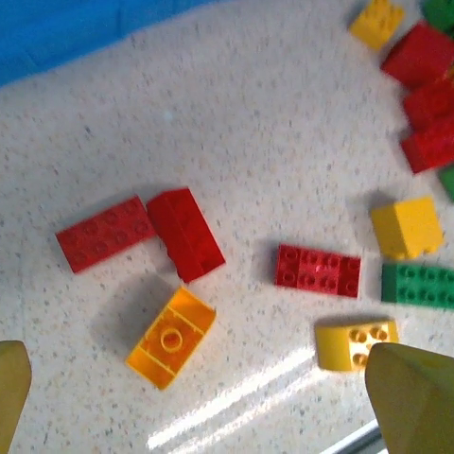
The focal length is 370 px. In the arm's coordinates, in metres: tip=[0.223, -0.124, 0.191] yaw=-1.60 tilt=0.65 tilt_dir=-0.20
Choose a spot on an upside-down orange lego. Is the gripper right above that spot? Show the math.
Upside-down orange lego: pixel (171, 336)
Where the gripper would land: (166, 317)
Offset right in the image ≈ 0.003 m
Offset up in the image ≈ -0.012 m
Image right, in the arm's axes = (cos(yaw), sin(yaw)) = (cos(-1.60), sin(-1.60)) = (-0.029, -1.000)
Image up, in the arm's axes = (-sin(yaw), cos(yaw)) = (1.000, -0.029)
Move = offset right × image right + offset up × image up = 0.003 × (-0.029, -1.000) + (-0.012) × (1.000, -0.029) = (-0.012, -0.003) m
New position = tip + move = (0.223, -0.124) + (-0.012, -0.003) = (0.211, -0.127) m
Distance to move = √((-0.012)² + (-0.003)²) = 0.012 m
Lined up (within 0.02 m)? 0.012 < 0.02, so yes
